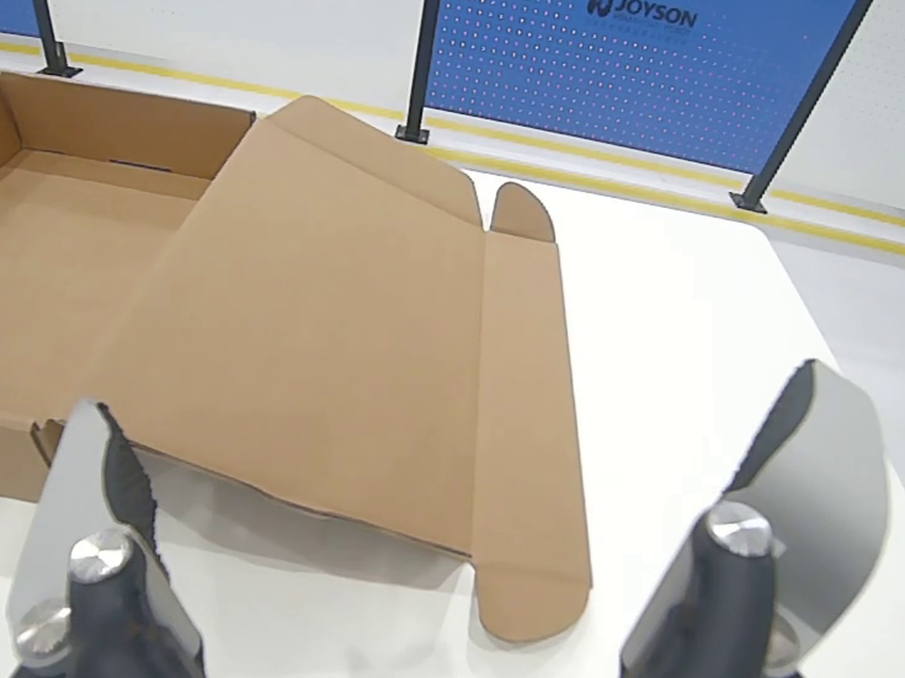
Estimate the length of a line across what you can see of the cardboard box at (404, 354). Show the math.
Real size ~ 27.1 cm
Edge pixels: (178, 232), (576, 447)
Apparent size = sqrt((576 - 178)**2 + (447 - 232)**2) = 452 px
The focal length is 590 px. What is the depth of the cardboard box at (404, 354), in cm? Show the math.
Distance from the camera = focal length * real size / apparent size = 590 * 27.1 / 452 = 35.4 cm
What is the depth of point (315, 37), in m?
2.259
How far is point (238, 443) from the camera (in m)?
0.269
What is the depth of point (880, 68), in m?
2.061
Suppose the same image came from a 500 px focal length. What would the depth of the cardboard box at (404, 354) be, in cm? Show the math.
Distance from the camera = focal length * real size / apparent size = 500 * 27.1 / 452 = 30.0 cm
